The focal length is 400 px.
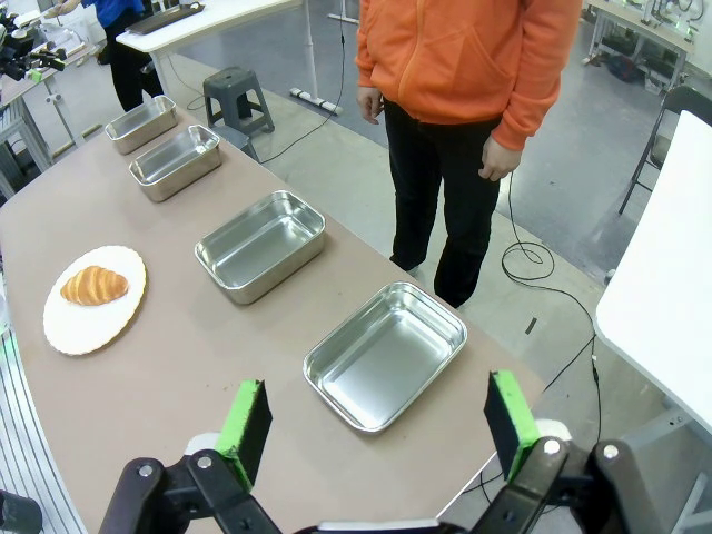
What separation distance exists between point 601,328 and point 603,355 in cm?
112.8

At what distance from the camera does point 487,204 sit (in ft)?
3.490

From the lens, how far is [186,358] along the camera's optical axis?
1.708 feet

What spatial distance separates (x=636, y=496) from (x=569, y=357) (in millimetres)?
1591

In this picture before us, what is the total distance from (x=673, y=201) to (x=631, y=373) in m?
0.970

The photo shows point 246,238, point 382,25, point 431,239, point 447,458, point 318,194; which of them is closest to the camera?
point 447,458

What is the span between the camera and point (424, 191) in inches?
49.40

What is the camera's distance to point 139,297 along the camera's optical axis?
56.8 cm

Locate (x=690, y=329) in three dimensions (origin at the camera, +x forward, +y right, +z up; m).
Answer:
(0.506, 0.567, -0.091)

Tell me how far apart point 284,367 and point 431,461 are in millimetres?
222

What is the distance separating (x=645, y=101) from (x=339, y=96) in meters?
2.834

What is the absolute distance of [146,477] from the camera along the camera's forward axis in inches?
3.40

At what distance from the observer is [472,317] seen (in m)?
1.560

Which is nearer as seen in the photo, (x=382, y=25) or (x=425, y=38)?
(x=425, y=38)

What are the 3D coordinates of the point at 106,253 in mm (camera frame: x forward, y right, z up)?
(633, -458, 42)

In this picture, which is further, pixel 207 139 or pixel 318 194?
pixel 318 194

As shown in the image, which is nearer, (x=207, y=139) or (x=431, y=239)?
(x=207, y=139)

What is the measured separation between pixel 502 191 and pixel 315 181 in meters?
1.002

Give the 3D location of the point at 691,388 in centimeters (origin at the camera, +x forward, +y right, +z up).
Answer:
(44.6, 52.0, -17.5)

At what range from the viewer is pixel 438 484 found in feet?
1.358

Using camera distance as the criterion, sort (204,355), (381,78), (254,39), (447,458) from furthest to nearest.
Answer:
(254,39) > (381,78) > (204,355) > (447,458)

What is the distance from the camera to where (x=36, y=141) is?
1613mm

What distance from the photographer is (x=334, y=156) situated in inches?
87.83
